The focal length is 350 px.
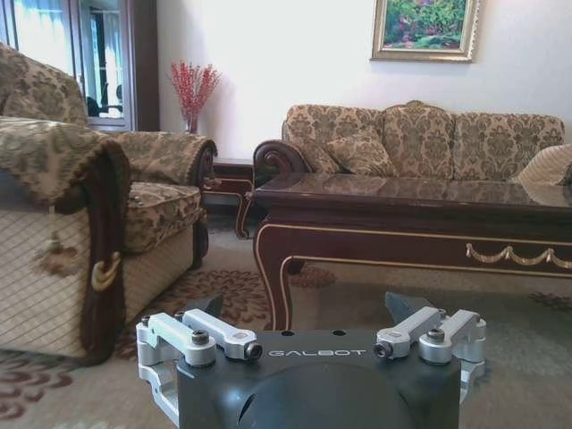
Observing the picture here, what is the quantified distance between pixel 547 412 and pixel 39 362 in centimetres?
139.3

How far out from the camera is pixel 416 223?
1.012 metres

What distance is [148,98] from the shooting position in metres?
2.919

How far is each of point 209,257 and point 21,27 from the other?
2478mm

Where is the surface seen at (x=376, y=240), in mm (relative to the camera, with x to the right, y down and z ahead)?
(260, 62, 1035)

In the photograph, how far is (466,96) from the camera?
9.404 feet

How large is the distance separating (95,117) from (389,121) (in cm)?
231.6

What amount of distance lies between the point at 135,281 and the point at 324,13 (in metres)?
2.648

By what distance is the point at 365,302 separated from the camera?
59.64 inches

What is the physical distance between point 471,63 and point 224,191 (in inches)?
88.12

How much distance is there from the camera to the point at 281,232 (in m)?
1.058

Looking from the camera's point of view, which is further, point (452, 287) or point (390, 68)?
point (390, 68)

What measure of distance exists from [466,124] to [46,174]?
2.729 meters

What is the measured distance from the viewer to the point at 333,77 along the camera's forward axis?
9.635 ft

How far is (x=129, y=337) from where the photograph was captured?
1160mm

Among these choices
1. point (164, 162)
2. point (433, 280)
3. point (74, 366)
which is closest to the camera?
point (74, 366)

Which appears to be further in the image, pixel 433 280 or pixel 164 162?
pixel 433 280

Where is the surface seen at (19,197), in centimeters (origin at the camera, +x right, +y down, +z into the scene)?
(-57.7, -4.9, 74.9)

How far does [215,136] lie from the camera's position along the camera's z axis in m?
3.075

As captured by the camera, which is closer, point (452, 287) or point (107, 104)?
point (452, 287)

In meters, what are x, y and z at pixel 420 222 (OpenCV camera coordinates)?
(0.380, 0.010, 1.010)

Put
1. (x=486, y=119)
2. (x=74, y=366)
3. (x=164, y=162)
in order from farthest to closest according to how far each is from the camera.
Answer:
(x=486, y=119), (x=164, y=162), (x=74, y=366)

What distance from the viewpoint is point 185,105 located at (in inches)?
114.28
